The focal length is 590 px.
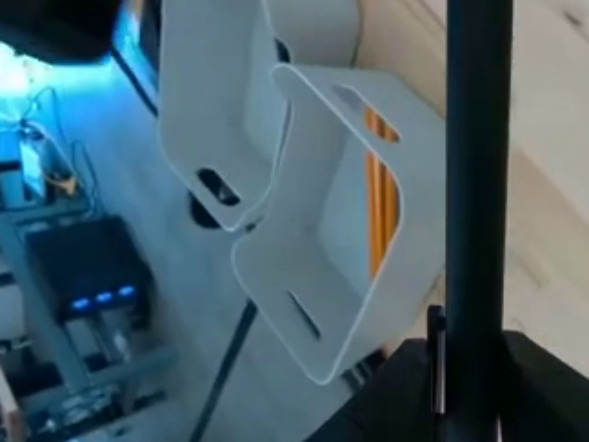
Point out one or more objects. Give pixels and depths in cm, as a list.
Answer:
- black pen (477, 142): 8.6 cm

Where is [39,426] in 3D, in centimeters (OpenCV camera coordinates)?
(-131.5, 108.3, 331.2)

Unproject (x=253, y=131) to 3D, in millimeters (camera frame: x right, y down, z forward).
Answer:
(-35, -81, 566)

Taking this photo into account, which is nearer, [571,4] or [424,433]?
[424,433]

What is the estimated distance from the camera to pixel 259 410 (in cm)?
269.7

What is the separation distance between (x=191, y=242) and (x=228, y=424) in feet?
3.166

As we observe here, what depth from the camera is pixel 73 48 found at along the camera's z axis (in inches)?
6.63

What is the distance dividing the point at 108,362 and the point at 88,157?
1182 millimetres

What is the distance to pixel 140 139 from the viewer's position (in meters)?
2.989

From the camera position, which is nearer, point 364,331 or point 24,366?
point 364,331

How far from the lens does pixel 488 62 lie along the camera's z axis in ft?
0.270

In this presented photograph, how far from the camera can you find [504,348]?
0.092 m

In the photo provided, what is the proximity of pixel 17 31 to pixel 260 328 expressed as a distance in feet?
7.808

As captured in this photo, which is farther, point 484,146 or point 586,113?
point 586,113

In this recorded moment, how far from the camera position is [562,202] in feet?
1.023

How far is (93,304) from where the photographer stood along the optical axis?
3268 mm

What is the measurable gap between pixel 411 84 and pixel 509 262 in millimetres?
135

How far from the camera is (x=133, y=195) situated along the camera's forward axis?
327.3 centimetres
